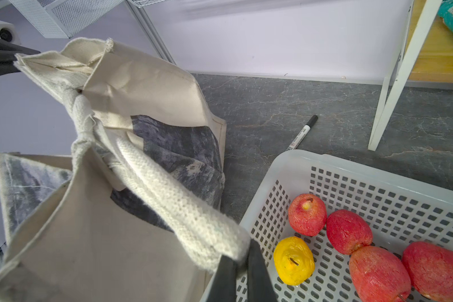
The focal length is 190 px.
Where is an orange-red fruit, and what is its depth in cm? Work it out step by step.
Position in the image: (437, 269)
Opposite edges: (427, 297), (444, 248)
Size in the image = √((444 - 427)² + (297 - 248)²) = 52 px
Actual size ≈ 5.4 cm
Distance from the camera = focal length × actual size / size in the image = 190 × 5.4 / 52 = 19.7 cm
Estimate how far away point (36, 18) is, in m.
0.435
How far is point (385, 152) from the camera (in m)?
0.353
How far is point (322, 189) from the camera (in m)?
0.294
